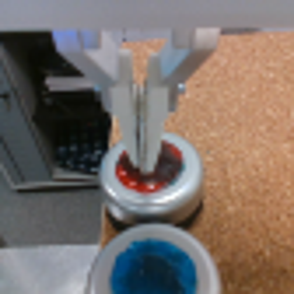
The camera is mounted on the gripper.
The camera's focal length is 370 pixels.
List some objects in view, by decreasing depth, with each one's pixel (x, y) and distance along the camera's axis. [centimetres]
gray metal cabinet: [22, 155], 170.2 cm
silver metal container: [173, 204], 22.0 cm
white cup: [208, 281], 18.1 cm

